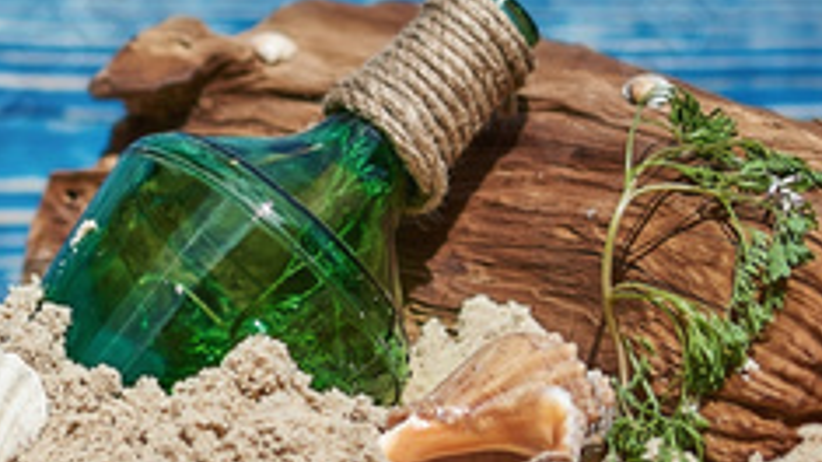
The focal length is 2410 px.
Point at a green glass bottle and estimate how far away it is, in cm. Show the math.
Pixel: (292, 215)
Opposite edges: (82, 362), (536, 36)
Apparent span = √((536 - 82)² + (362 - 36)²) = 559 px
Real span ≈ 12.9 cm
Depth = focal length × real span / apparent span = 2410 × 12.9 / 559 = 55.6 cm
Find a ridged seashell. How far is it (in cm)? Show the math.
Pixel: (505, 414)
Opposite edges: (383, 449), (606, 383)
Apparent span = √((606 - 383)² + (449 - 383)²) = 233 px
Real span ≈ 5.1 cm
Depth = focal length × real span / apparent span = 2410 × 5.1 / 233 = 52.8 cm
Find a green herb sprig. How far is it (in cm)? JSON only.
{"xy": [701, 327], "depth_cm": 54.1}
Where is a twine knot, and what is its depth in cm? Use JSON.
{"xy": [438, 82], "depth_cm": 56.4}
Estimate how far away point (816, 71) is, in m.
0.688
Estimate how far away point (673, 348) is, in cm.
55.0
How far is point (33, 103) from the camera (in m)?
0.707
